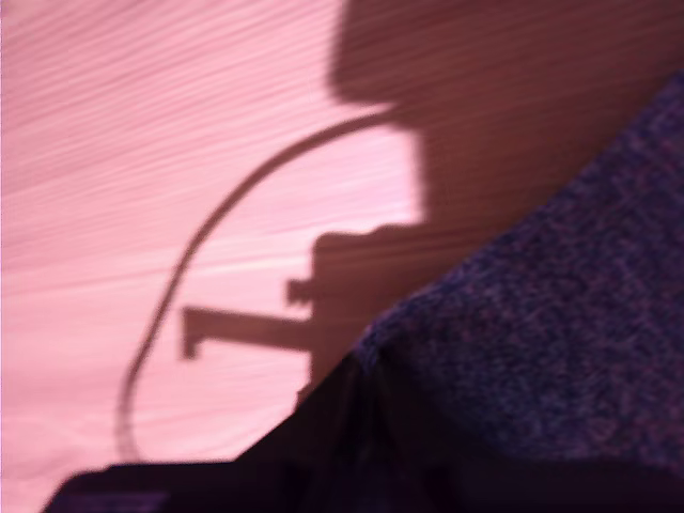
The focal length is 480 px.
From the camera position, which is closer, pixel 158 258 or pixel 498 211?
pixel 498 211

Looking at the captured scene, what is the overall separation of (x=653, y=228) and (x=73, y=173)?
18.5 cm

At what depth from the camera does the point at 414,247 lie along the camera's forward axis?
0.139 meters

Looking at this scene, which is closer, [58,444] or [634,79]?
[634,79]

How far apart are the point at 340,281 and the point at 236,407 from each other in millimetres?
59

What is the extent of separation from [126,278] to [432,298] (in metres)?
0.112

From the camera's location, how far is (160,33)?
159 mm

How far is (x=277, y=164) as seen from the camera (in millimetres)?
150

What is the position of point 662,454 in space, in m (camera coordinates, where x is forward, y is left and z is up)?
(0.120, -0.078, -0.048)

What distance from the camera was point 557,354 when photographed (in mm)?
124

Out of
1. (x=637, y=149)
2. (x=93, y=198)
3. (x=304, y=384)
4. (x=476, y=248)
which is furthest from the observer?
(x=93, y=198)

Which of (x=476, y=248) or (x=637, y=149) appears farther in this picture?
(x=476, y=248)

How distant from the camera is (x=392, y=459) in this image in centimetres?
9.8

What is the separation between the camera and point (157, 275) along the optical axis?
170 mm

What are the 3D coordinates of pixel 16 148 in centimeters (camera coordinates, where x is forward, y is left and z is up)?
(18.6, 12.8, 4.4)

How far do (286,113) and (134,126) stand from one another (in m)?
0.058

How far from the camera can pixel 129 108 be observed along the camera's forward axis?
0.546 feet

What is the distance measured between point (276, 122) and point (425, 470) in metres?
0.112

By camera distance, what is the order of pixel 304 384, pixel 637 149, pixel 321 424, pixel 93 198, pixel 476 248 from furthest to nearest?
pixel 93 198 > pixel 304 384 > pixel 476 248 > pixel 637 149 > pixel 321 424

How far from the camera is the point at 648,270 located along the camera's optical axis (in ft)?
0.376

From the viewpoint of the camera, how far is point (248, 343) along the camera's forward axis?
161 mm

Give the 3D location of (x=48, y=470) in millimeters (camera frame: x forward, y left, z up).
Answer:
(198, 123, -85)

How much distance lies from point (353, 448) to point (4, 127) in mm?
180
